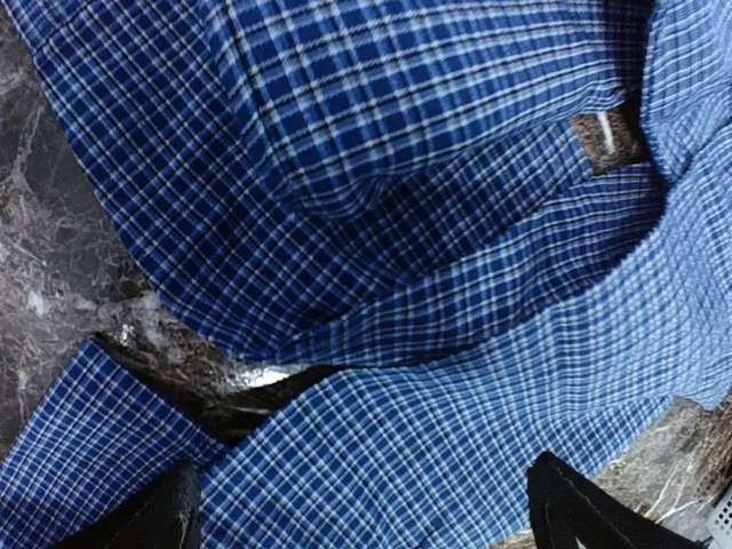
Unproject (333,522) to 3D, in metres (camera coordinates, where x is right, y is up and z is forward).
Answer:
(-0.008, -0.086, 0.119)

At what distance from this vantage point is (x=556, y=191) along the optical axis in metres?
0.126

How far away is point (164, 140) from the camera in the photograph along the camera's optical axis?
3.79 inches

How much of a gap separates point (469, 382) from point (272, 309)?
0.225 feet

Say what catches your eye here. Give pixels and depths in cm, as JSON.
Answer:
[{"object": "checked cloth", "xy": [412, 229], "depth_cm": 11.8}]

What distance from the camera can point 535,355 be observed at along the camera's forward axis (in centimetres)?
11.8

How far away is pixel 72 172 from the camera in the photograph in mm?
94

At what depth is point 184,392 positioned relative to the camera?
4.64 inches

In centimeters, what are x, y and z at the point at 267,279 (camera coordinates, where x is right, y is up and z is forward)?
(-2.6, -0.1, 11.3)

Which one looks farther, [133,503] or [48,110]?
[48,110]

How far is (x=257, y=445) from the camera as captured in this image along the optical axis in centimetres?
11.3

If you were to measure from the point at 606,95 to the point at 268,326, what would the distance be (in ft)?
0.469

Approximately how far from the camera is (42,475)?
0.104 metres

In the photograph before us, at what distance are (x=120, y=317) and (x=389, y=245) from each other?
8.7 centimetres

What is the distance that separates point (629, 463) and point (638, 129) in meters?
0.205

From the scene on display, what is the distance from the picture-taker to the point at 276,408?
126 mm

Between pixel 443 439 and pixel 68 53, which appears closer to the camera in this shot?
pixel 68 53

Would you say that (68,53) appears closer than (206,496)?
Yes
